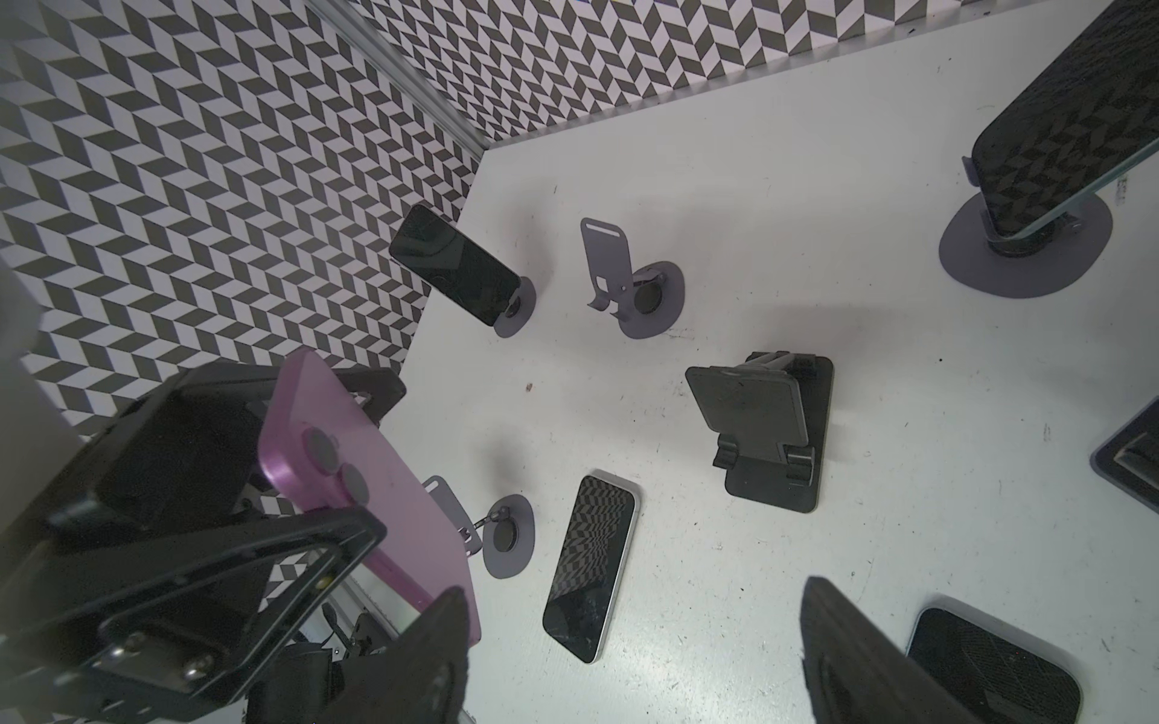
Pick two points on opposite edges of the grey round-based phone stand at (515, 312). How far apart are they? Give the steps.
True size ≈ 8.3 cm
Opposite edges: (502, 337), (532, 283)
Size in the image = sqrt((532 - 502)^2 + (337 - 283)^2) = 62 px
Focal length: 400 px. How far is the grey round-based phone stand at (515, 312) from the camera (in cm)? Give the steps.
Depth = focal length * true size / size in the image = 400 * 8.3 / 62 = 53.5 cm
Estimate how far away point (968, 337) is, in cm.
27.9
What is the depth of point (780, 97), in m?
0.416
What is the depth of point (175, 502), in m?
0.154
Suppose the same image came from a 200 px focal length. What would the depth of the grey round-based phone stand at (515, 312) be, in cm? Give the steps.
Depth = focal length * true size / size in the image = 200 * 8.3 / 62 = 26.8 cm
